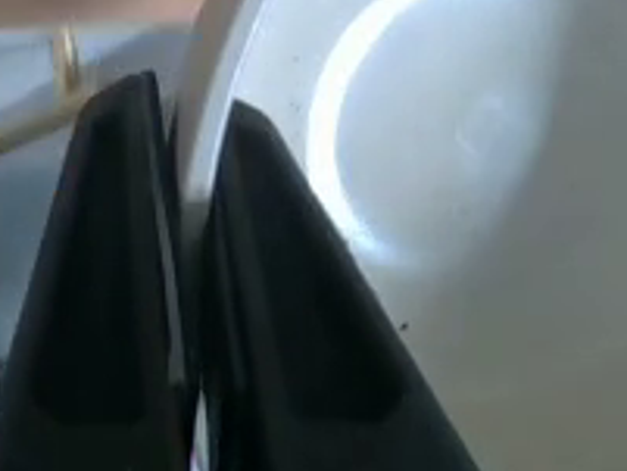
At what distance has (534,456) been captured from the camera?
0.174 m

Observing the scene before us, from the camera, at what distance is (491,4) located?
6.34 inches

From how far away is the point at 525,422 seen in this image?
17.6cm

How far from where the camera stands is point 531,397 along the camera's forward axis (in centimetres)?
17.7

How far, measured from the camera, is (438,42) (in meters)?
0.159

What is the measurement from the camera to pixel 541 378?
7.00 inches

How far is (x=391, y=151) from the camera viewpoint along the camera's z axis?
0.530ft

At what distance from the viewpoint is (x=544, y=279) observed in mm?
178

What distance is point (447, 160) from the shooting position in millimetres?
167
